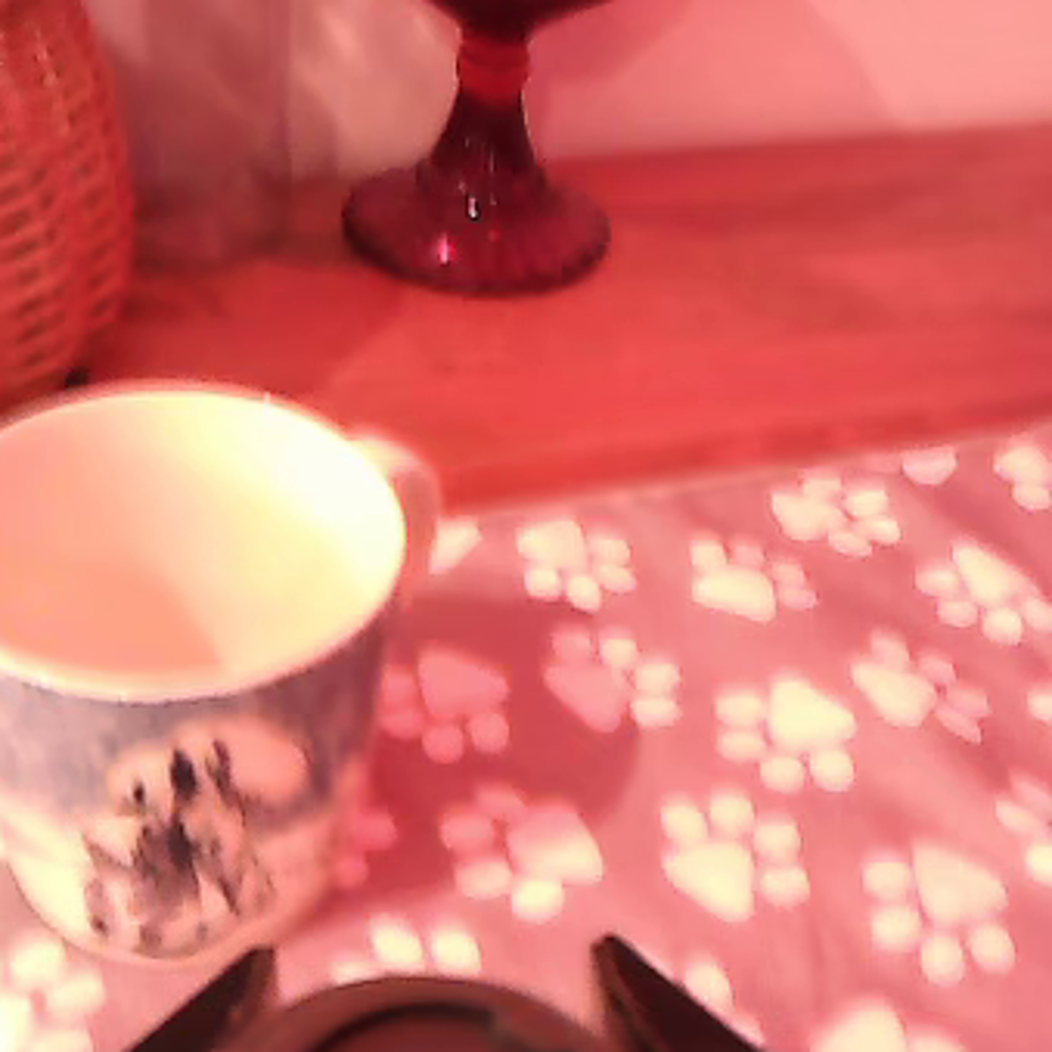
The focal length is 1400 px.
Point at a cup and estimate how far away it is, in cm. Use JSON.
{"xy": [159, 572], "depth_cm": 28.7}
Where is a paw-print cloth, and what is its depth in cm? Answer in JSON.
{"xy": [944, 755], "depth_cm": 31.4}
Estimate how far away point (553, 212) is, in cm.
47.6
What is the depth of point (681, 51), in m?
0.524
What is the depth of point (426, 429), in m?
0.403
